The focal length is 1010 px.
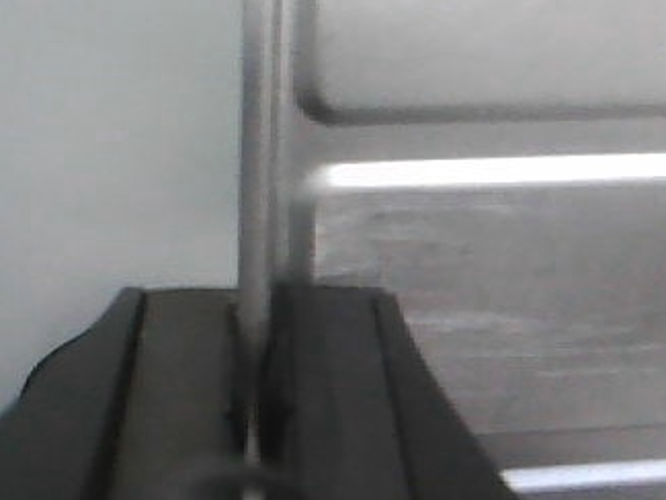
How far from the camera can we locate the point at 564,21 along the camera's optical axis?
124 mm

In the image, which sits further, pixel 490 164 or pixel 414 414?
pixel 490 164

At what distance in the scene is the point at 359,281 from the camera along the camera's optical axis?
12.3 cm

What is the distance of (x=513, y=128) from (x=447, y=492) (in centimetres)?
5.9

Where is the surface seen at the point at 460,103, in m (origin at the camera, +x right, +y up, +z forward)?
(0.015, 0.018, 0.124)

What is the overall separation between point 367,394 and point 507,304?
0.05m

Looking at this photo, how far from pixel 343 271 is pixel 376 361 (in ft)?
0.09

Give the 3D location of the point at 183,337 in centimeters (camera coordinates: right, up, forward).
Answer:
(-1.5, -0.9, 10.2)

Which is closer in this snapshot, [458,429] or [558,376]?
[458,429]

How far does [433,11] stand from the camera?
0.388ft

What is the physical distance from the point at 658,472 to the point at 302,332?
0.07m

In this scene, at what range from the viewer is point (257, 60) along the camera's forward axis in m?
0.11

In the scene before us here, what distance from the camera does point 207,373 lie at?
0.10 meters

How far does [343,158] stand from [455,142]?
0.048 feet

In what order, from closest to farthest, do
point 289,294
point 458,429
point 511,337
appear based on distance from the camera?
1. point 458,429
2. point 289,294
3. point 511,337

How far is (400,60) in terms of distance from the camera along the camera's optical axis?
119 millimetres

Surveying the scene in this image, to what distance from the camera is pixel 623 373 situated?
0.14m

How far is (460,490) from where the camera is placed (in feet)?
0.26

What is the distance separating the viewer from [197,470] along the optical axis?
8.0cm

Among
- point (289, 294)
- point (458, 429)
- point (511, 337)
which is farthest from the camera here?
point (511, 337)

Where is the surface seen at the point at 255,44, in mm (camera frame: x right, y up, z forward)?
(-9, 23, 111)

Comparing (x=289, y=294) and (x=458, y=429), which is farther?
(x=289, y=294)
